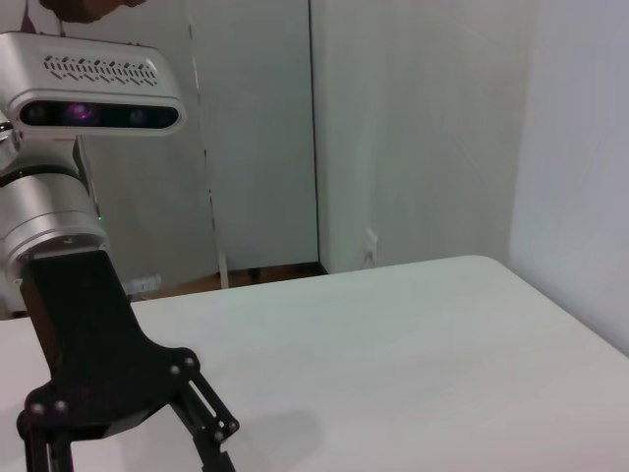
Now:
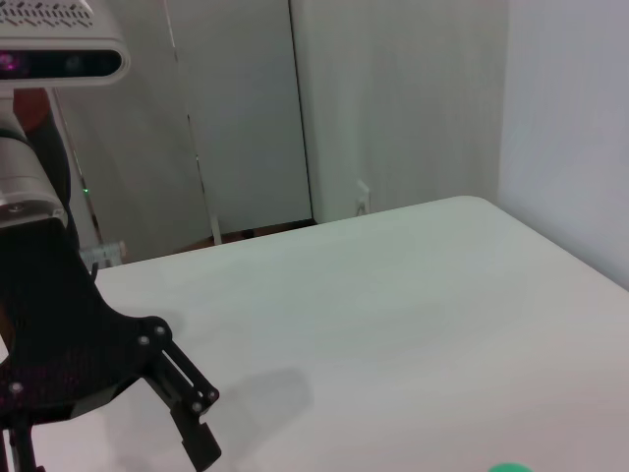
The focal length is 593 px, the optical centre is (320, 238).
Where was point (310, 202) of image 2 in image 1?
[317, 245]
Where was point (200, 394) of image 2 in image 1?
[222, 424]
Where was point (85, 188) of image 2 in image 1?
[99, 216]
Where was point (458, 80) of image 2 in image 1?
[471, 141]
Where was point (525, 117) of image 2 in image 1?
[535, 182]
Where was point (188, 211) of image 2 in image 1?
[197, 247]
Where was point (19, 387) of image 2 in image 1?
[63, 406]
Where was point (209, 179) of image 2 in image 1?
[221, 217]
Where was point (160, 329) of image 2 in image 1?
[190, 361]
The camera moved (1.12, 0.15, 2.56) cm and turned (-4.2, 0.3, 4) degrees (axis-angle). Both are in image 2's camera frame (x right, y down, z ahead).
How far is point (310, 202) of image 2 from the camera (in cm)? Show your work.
Match in image 1: (317, 245)
Lens distortion: small
Without the rotation = (317, 245) rotated by (4.2, -0.3, -4) degrees = (313, 202)
Parallax in x = 313 - 310 = 3 px, too small to triangulate
Depth by eye ≈ 203.8 cm
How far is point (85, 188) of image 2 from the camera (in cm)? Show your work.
Match in image 1: (99, 216)
Lens distortion: small
Without the rotation = (99, 216) rotated by (4.2, -0.3, -4) degrees = (92, 188)
Parallax in x = 92 - 85 = 7 px, too small to triangulate
Depth by eye ≈ 189.6 cm
